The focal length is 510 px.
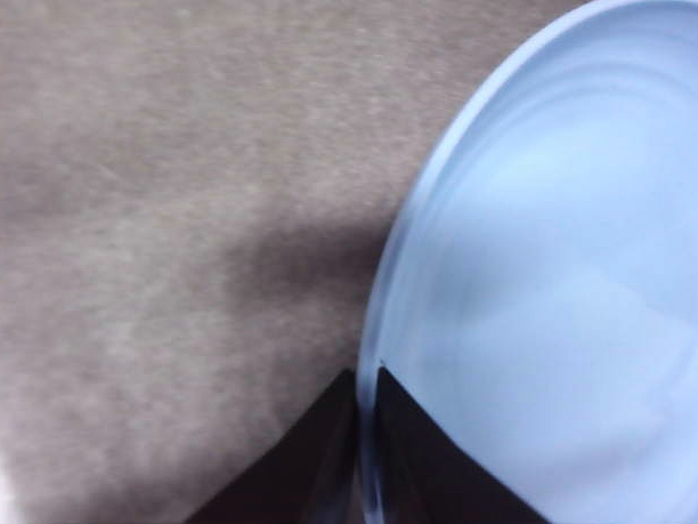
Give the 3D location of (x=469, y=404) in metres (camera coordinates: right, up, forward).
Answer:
(0.031, -0.037, 0.131)

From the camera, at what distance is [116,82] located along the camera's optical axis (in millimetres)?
124

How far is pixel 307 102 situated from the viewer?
5.45 inches

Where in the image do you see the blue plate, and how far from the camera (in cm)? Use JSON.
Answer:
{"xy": [559, 277], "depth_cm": 13.7}

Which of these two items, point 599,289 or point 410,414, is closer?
point 410,414

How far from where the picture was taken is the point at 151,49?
0.414 ft

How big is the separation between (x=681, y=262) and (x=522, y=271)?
0.056m

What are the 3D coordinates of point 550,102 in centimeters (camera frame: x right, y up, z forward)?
(4.8, 3.8, 12.1)

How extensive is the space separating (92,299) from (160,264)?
17 millimetres

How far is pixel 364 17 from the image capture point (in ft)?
0.466

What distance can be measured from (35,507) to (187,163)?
0.295ft

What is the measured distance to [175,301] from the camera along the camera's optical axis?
13.1 cm

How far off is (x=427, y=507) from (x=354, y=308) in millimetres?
80

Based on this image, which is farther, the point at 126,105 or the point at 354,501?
the point at 354,501

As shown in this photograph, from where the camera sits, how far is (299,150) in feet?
0.455

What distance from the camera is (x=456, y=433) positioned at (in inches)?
5.07

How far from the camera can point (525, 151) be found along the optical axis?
12.4cm

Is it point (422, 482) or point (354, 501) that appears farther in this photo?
point (354, 501)
